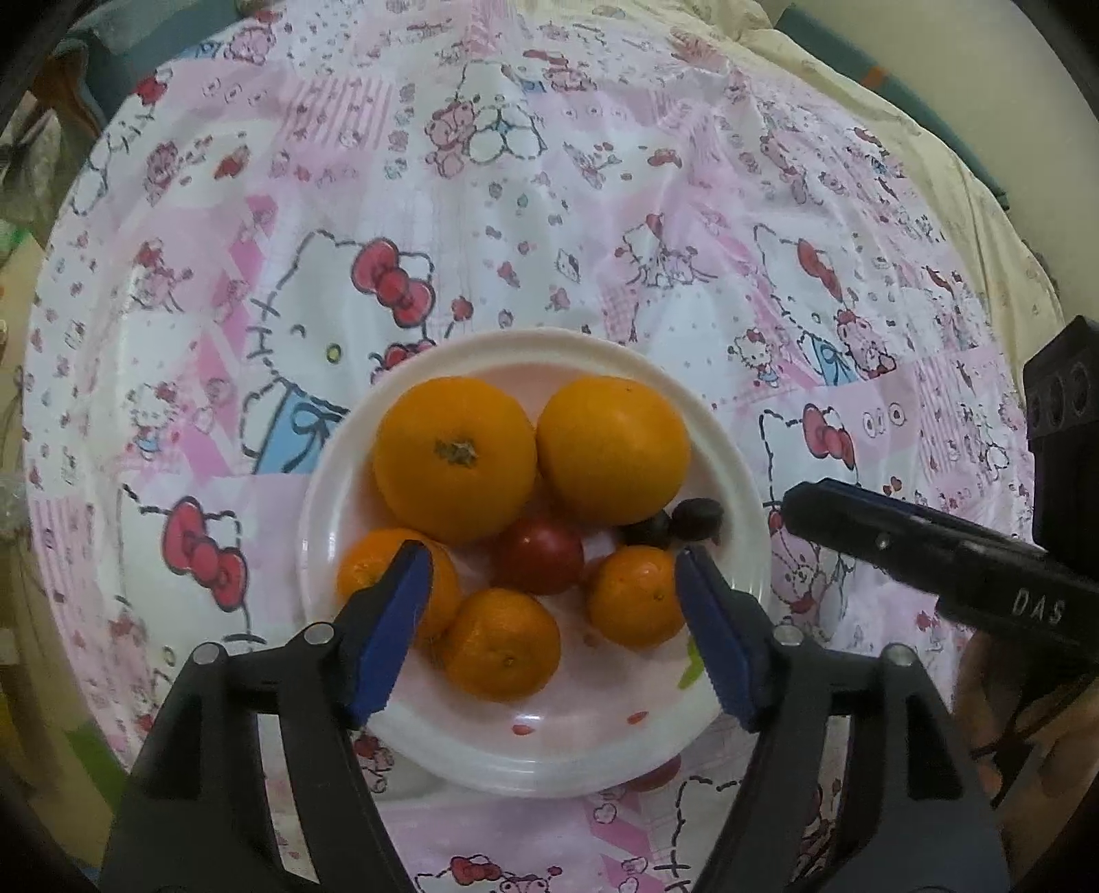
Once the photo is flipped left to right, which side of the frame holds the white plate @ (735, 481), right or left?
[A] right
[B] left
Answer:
[B] left
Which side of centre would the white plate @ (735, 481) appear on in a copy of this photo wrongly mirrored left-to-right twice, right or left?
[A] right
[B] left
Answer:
[A] right
